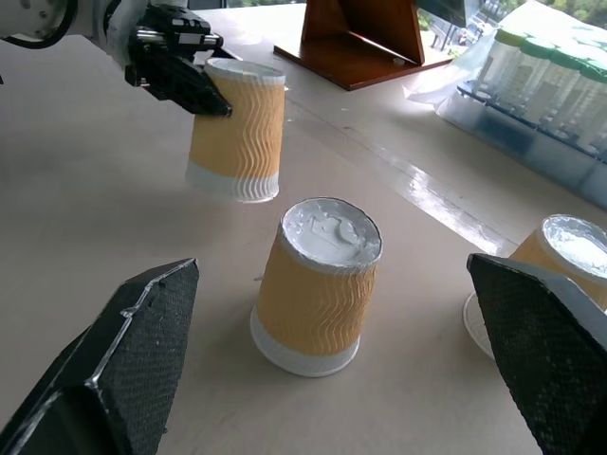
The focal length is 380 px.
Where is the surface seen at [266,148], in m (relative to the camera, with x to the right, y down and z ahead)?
(-0.024, -0.058, 0.274)

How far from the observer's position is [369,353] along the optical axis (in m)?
0.234

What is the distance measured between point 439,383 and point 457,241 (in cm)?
13.9

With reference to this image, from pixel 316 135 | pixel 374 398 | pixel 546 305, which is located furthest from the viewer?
pixel 316 135

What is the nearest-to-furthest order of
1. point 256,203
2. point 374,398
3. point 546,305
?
point 546,305 < point 374,398 < point 256,203

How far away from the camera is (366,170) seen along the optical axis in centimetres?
38.7

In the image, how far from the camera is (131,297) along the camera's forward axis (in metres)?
0.071

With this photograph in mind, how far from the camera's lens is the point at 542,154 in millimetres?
435

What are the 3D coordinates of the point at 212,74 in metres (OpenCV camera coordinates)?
(-0.058, -0.103, 0.249)

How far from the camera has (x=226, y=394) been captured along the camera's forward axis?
0.668 ft

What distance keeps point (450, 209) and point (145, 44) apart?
0.294m

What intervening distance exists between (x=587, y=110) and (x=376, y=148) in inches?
8.82

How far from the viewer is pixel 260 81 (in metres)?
0.248

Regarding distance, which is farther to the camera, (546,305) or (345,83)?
(345,83)

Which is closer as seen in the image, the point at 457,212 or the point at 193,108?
the point at 193,108

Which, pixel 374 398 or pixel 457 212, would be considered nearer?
pixel 374 398

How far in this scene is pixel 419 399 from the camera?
0.217 m

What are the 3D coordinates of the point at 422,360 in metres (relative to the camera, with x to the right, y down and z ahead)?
(0.078, 0.085, 0.235)

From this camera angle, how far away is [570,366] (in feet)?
0.209

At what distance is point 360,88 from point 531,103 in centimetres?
22.6

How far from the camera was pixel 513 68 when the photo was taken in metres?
0.429

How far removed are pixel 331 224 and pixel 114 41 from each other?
0.217 meters

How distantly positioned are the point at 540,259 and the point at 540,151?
0.282 metres
